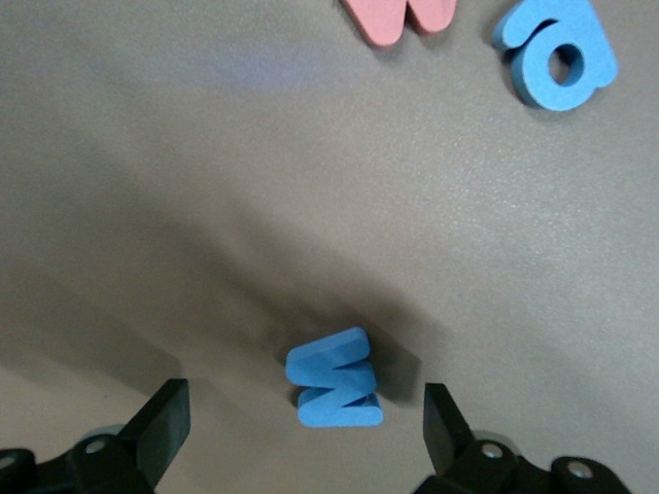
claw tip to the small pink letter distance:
140 mm
